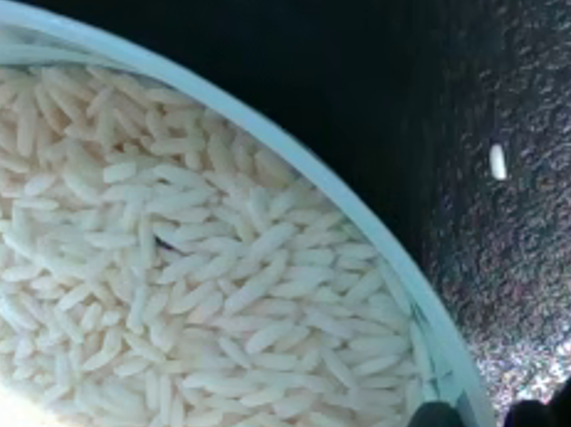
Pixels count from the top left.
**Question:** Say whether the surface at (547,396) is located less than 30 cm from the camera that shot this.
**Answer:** Yes.

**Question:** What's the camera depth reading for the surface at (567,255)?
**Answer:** 11.8 cm.

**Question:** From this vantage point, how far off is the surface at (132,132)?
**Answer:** 11.2 cm.

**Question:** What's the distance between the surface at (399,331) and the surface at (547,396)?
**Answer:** 3.6 cm.

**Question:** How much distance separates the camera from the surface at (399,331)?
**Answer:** 10.5 cm.

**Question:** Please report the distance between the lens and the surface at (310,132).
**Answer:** 12.0 cm.

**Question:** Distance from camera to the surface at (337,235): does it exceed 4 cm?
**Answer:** Yes.

